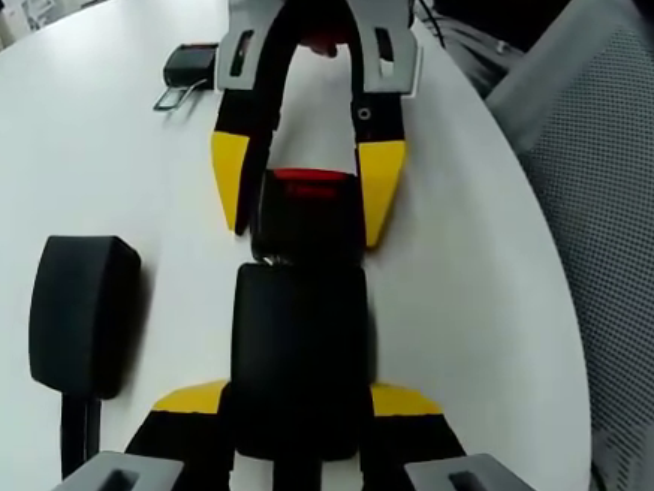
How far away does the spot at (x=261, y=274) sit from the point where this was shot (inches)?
4.6 in

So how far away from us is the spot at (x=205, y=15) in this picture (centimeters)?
29.7 cm

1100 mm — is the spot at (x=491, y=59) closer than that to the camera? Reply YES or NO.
YES

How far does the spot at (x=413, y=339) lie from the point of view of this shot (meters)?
0.138 m

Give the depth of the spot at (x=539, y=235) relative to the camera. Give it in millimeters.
173 mm

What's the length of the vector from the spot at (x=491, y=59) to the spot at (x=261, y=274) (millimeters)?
744 mm

